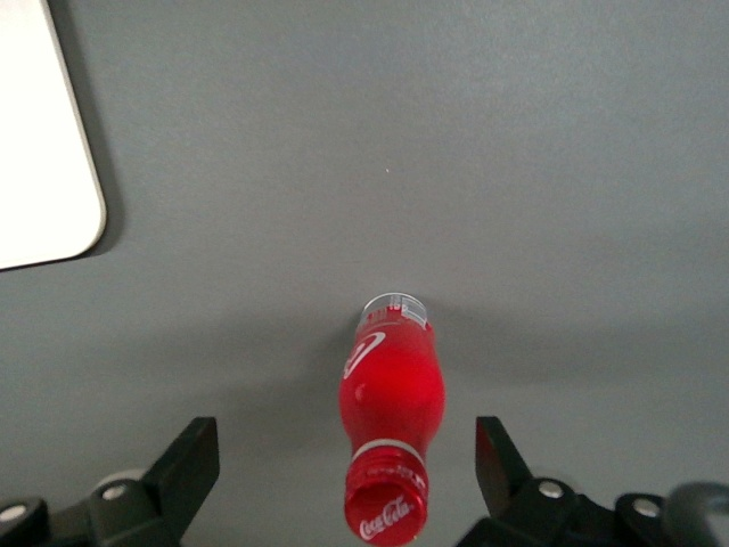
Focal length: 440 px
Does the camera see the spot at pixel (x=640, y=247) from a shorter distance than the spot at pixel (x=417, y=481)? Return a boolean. False
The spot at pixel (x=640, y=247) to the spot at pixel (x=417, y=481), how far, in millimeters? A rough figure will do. 239
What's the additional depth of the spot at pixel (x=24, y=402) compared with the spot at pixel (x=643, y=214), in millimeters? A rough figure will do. 47
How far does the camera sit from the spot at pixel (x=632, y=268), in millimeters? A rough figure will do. 294
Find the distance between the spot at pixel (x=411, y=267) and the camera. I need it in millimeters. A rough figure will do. 300
